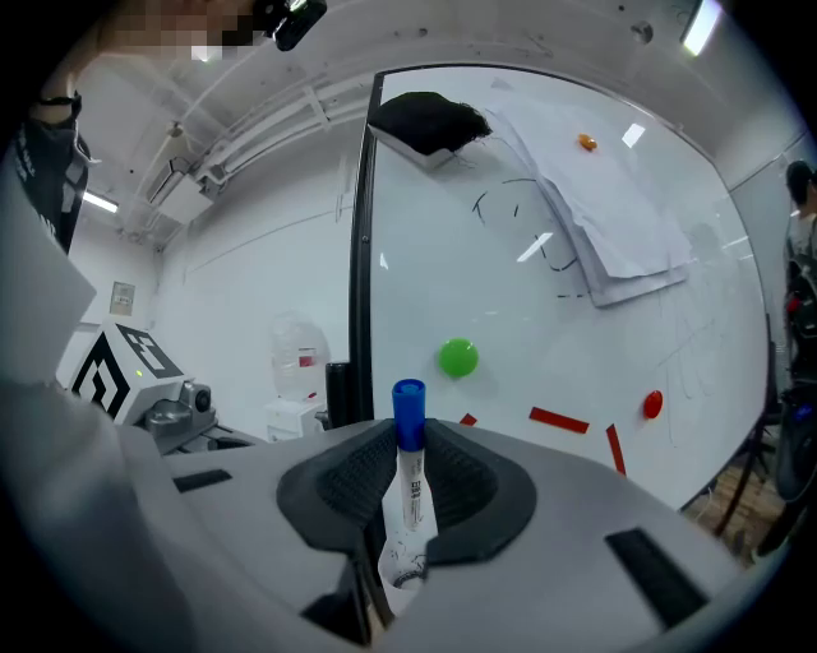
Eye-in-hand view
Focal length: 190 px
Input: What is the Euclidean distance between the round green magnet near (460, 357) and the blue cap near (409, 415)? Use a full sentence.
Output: The actual distance between the round green magnet near (460, 357) and the blue cap near (409, 415) is close to 6.0 cm.
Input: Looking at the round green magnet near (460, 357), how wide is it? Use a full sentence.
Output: For the round green magnet near (460, 357), the width is 3.0 cm.
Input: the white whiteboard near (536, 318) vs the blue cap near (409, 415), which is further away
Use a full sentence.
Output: Between the blue cap near (409, 415) and the white whiteboard near (536, 318), the one that lies farther from the camera is the white whiteboard.
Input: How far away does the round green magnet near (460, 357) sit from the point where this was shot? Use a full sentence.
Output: In this image, the depth of the round green magnet near (460, 357) is roughly 13.9 cm.
